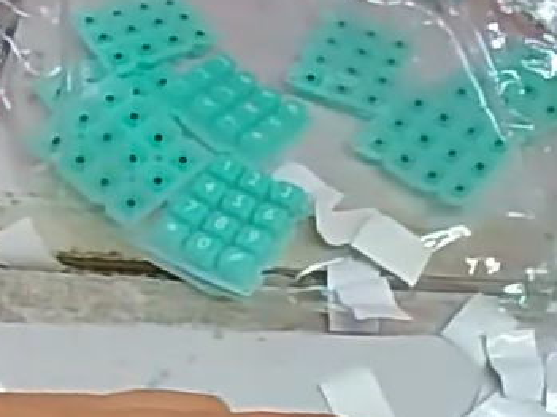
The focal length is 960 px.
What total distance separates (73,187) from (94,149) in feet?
0.059

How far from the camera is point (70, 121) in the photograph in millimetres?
398

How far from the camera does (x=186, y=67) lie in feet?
1.423

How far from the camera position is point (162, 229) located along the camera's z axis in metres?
0.374

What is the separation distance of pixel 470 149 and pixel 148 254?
0.144 metres

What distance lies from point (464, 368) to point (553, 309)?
4.6cm

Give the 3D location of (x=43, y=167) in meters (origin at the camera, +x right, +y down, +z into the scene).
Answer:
(-0.095, -0.017, 0.390)

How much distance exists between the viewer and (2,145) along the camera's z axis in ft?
1.312

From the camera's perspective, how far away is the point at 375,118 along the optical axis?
1.400ft

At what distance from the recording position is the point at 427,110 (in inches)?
16.81

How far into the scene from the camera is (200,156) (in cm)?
39.7

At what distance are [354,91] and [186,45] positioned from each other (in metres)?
0.079

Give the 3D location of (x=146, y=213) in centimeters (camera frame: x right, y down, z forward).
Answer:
(-5.2, 0.2, 38.5)

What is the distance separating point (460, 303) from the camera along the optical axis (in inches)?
15.21

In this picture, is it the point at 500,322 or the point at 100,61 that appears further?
the point at 100,61

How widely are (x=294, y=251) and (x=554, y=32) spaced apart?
0.433 ft

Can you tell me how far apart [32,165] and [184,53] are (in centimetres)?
9.0

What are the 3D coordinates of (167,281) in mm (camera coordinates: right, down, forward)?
(-44, 28, 383)

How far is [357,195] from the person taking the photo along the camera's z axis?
0.406 meters

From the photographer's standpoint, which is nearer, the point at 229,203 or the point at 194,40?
the point at 229,203
